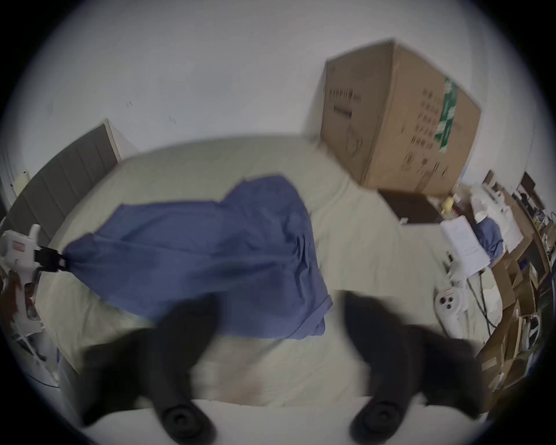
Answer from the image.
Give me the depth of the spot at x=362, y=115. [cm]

42.3

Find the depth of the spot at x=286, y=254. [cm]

29.0

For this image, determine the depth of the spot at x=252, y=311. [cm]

21.1

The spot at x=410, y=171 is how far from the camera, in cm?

42.9

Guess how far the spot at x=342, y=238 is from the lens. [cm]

34.0

